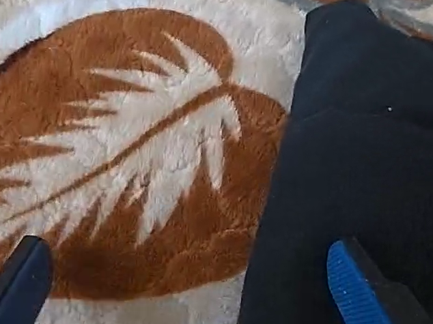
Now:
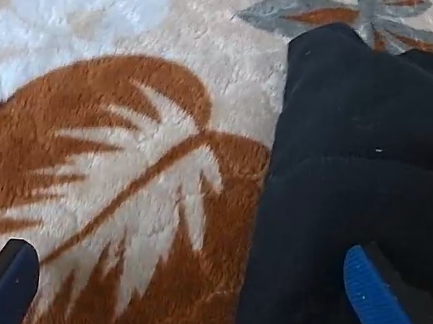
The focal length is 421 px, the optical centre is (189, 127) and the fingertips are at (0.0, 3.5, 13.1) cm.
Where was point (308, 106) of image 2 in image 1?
[324, 67]
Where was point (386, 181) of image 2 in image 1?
[393, 135]
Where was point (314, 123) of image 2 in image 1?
[330, 82]
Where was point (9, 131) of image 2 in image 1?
[46, 65]
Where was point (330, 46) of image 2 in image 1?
[346, 17]
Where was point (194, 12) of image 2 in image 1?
out of view
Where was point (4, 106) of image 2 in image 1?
[42, 42]
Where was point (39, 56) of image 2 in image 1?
[78, 1]
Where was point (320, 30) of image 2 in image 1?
[337, 3]
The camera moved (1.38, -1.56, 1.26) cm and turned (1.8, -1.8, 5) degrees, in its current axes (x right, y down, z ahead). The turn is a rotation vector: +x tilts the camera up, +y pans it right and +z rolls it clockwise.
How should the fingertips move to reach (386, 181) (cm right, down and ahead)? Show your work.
Match in image 1: (393, 135)
Lens distortion: too large to triangulate
Depth ≈ 11.5 cm
Right of the camera ≈ 5.9 cm
Down from the camera ≈ 1.6 cm
From the fingertips = (right, down, depth) − fingertips = (5.9, 1.6, 11.5) − (0.0, 3.5, 13.1) = (5.9, -1.9, -1.6) cm
Would the fingertips close on that exact spot? no
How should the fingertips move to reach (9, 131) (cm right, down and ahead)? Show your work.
Match in image 1: (46, 65)
Lens distortion: too large to triangulate
Depth ≈ 14.0 cm
Right of the camera ≈ -6.4 cm
Down from the camera ≈ 0.1 cm
From the fingertips = (right, down, depth) − fingertips = (-6.4, 0.1, 14.0) − (0.0, 3.5, 13.1) = (-6.4, -3.4, 0.9) cm
Would the fingertips close on that exact spot? no
